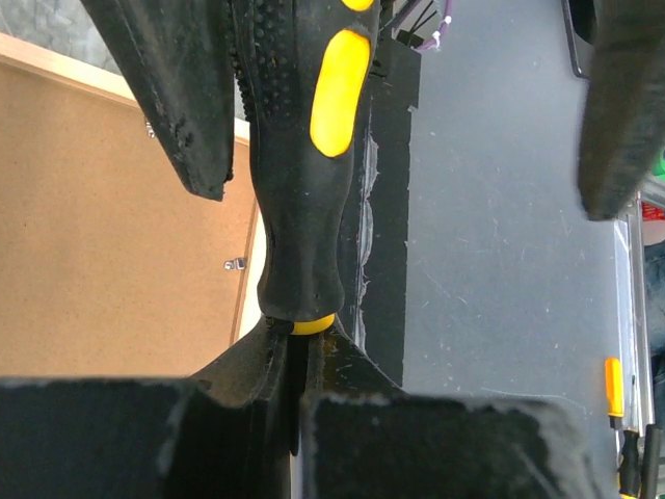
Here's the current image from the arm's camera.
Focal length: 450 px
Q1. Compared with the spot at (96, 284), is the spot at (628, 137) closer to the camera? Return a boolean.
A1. True

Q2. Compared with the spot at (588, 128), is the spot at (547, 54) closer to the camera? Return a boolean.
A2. False

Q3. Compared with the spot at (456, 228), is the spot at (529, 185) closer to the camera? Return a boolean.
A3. False

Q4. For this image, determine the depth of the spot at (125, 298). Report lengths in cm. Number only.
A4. 31.3

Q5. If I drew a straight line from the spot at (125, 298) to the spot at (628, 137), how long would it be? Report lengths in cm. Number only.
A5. 31.5

